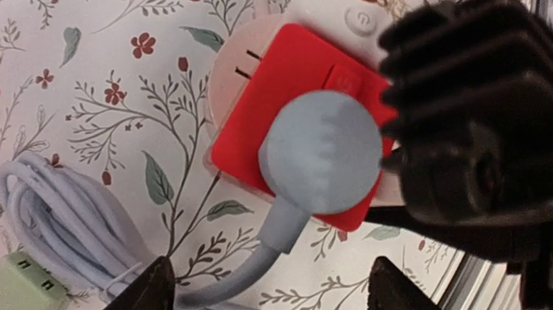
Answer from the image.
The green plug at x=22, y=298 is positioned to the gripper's left.
